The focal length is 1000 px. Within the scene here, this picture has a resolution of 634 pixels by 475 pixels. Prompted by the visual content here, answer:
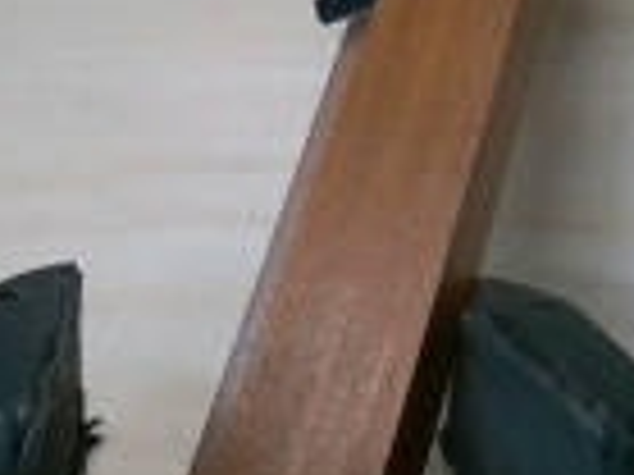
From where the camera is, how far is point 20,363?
7.8 centimetres

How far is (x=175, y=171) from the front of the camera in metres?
0.17

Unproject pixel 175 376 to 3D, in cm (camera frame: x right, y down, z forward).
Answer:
(-2.2, 2.2, 15.2)

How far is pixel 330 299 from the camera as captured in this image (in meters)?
0.10

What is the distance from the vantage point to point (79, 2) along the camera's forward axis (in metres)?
0.19

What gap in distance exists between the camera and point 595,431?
7.1 centimetres

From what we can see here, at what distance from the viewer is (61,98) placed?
18.6 centimetres

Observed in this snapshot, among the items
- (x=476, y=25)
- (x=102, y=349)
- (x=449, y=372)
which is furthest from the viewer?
(x=102, y=349)

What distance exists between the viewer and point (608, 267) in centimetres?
12.9

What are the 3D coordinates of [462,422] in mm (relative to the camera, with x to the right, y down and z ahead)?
(13, 16, 89)

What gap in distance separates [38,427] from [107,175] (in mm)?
103

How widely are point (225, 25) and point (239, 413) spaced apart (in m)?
0.09

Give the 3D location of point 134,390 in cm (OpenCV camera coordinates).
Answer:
(-2.9, 2.4, 15.4)

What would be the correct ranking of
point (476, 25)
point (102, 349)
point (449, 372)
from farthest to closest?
point (102, 349) → point (476, 25) → point (449, 372)

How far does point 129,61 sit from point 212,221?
1.60 inches

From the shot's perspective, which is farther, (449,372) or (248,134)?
(248,134)

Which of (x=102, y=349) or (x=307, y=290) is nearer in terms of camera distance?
(x=307, y=290)

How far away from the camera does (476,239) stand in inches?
3.99

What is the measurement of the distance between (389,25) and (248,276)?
5.0 centimetres

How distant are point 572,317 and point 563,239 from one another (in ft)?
0.16

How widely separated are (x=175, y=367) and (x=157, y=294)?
13 mm

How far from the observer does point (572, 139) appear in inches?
5.41
